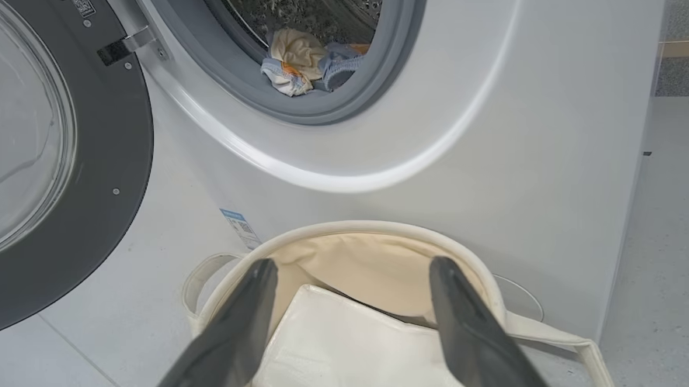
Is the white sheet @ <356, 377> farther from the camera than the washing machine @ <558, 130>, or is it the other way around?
white sheet
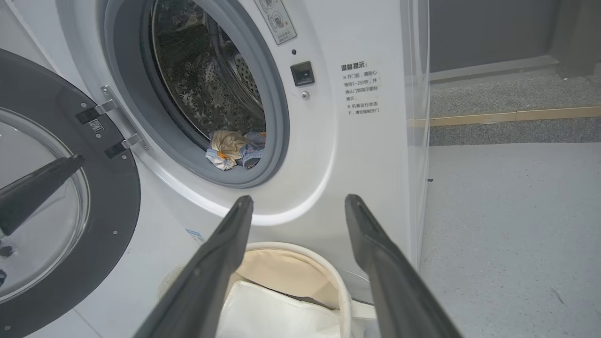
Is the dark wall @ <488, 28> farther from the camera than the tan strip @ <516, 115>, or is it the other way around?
dark wall
